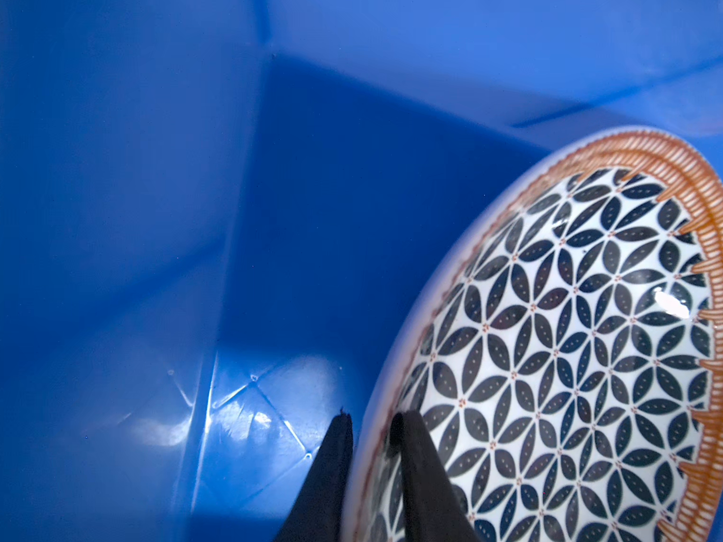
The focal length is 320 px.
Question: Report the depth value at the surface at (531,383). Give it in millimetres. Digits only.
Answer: 148

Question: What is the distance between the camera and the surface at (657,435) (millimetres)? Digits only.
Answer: 163

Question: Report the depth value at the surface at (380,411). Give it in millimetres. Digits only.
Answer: 74

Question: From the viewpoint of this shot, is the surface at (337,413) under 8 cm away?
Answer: no

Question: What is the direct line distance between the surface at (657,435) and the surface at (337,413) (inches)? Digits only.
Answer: 7

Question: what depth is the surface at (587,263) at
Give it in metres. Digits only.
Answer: 0.14

